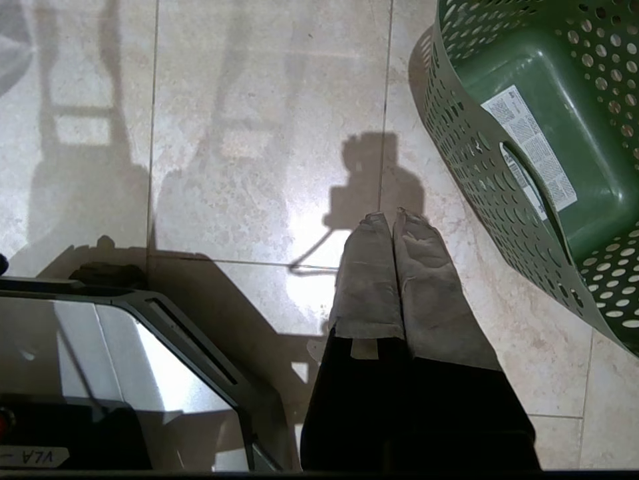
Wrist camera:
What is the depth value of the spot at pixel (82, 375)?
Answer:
16.1 inches
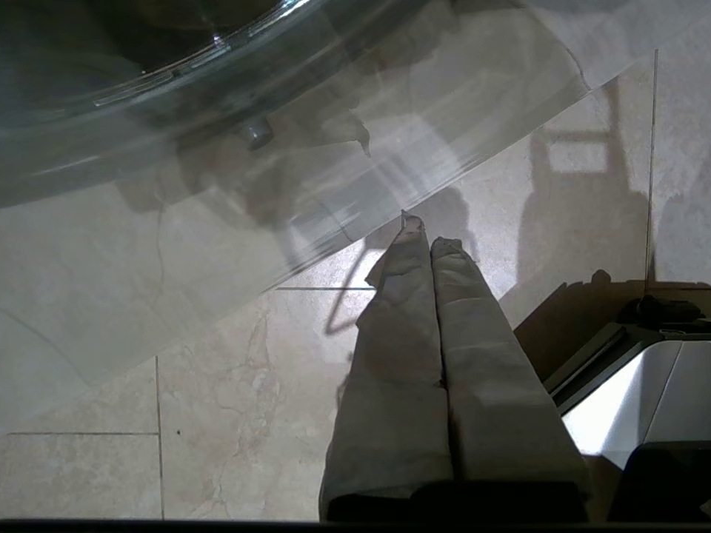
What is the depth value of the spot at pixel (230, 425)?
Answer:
26.7 inches
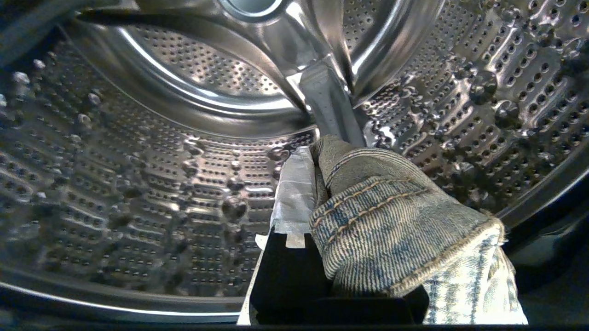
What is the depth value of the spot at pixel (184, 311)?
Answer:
10.8 inches
